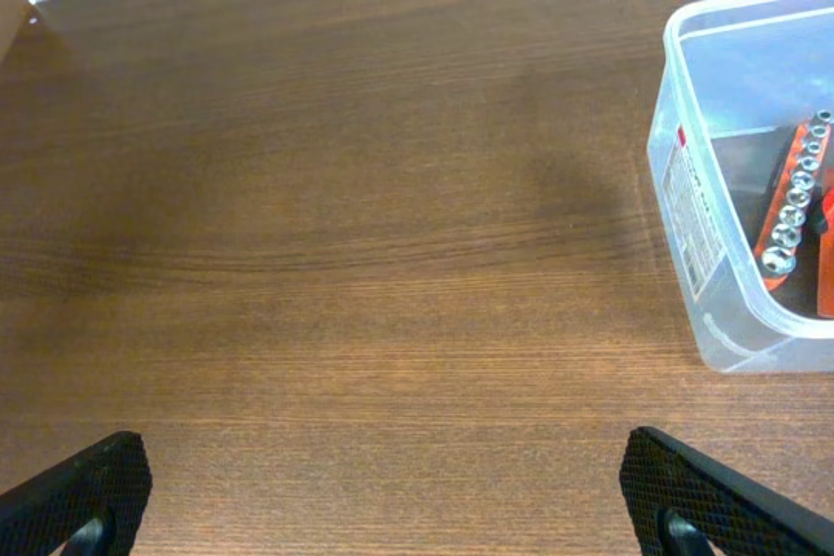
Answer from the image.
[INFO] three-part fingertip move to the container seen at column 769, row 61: Right by 21 centimetres, up by 6 centimetres, forward by 24 centimetres.
